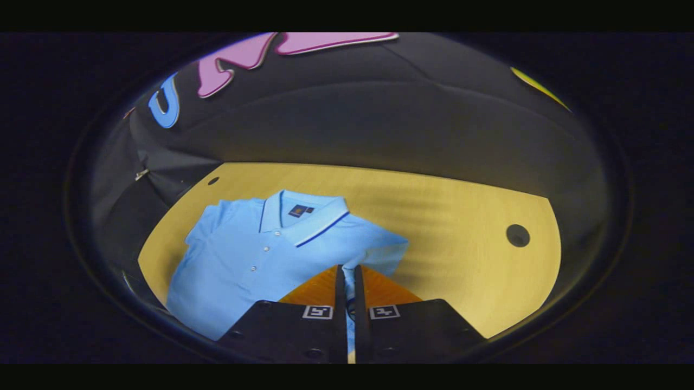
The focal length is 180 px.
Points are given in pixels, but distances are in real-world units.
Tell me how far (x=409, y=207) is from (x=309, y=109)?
10.78 inches

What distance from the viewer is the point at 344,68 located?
0.17m

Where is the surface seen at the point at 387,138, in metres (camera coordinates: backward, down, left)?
(-0.295, -0.127, -0.072)

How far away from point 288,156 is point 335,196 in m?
0.21

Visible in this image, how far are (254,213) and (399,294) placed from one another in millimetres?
341

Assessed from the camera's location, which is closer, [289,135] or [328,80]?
[328,80]

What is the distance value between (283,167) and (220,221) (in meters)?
0.25

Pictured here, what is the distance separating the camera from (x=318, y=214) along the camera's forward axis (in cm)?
30.5

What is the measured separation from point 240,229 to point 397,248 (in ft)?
0.99

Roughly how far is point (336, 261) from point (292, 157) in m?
0.34

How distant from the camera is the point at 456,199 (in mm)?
308

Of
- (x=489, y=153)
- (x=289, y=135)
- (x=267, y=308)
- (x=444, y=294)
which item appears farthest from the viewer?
(x=289, y=135)

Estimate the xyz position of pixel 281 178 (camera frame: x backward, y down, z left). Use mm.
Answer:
(-442, -64, 181)

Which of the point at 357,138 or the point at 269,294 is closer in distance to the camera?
the point at 269,294

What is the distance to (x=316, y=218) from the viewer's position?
0.30 meters

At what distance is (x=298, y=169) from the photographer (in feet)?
1.51

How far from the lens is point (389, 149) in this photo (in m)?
0.33

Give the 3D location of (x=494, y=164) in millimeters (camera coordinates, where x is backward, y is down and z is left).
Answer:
(-246, -77, -290)

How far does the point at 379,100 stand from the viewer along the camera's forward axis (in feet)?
0.71

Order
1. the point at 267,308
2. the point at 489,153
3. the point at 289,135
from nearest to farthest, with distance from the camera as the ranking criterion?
the point at 267,308 < the point at 489,153 < the point at 289,135

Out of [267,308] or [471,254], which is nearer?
[267,308]

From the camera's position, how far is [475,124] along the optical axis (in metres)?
0.19

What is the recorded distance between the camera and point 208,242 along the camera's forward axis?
0.28m
